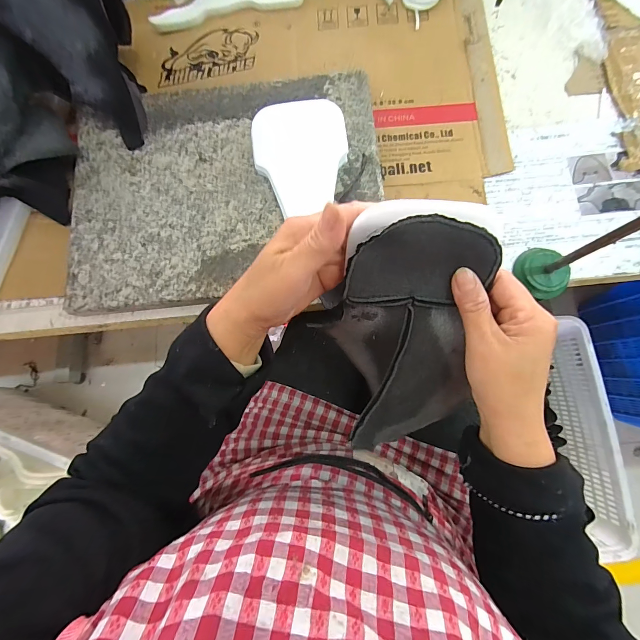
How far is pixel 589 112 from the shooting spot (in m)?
0.40

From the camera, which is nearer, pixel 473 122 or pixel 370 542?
pixel 370 542

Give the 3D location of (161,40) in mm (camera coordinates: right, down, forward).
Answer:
(-243, -432, 480)

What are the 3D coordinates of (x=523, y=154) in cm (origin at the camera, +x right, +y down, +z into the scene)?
(27.1, -22.1, 40.2)

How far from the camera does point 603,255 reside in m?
0.38

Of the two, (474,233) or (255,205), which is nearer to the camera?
(474,233)

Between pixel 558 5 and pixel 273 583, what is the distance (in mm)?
744

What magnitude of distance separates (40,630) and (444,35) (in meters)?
0.69

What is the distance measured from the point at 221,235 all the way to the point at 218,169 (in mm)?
92

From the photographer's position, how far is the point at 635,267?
370mm

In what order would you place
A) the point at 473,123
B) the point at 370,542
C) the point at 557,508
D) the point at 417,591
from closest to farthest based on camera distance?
the point at 417,591, the point at 370,542, the point at 557,508, the point at 473,123

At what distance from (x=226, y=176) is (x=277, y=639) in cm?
42.9

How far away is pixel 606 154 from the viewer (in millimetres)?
393

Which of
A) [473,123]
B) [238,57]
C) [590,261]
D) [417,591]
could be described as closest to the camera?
[417,591]

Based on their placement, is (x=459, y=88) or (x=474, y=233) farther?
(x=459, y=88)

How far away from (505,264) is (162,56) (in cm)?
58.9

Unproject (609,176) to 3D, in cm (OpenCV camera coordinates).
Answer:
(37.7, -18.7, 39.1)

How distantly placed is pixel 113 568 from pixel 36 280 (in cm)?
43.2

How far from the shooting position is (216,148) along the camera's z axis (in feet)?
1.36

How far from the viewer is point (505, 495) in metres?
0.26

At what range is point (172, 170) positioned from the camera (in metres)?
0.42

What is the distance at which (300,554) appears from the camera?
19.1cm

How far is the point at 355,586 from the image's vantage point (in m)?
0.19
